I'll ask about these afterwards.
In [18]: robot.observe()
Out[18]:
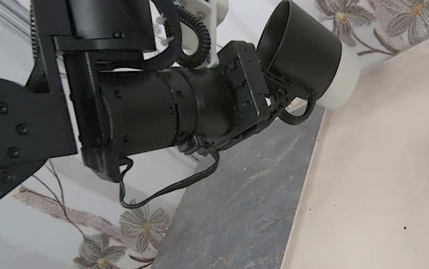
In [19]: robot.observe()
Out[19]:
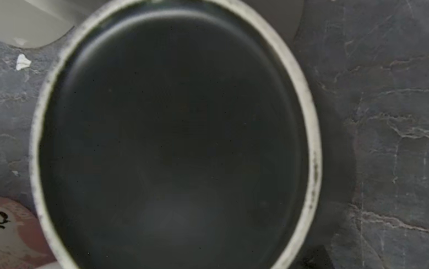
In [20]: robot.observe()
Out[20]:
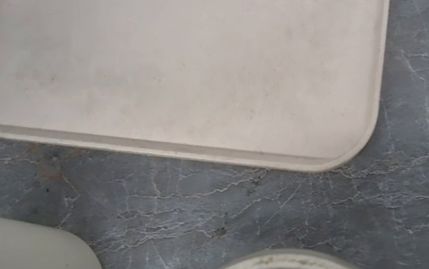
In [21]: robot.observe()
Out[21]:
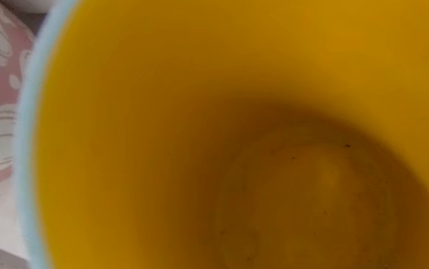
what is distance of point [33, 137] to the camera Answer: ~60 millimeters.
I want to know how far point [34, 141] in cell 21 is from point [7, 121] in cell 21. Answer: ~125 millimeters.
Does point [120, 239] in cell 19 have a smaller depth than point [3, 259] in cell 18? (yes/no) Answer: Yes.
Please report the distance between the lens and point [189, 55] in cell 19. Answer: ~97 millimeters.
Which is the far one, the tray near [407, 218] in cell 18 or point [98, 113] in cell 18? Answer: The tray near [407, 218] in cell 18.
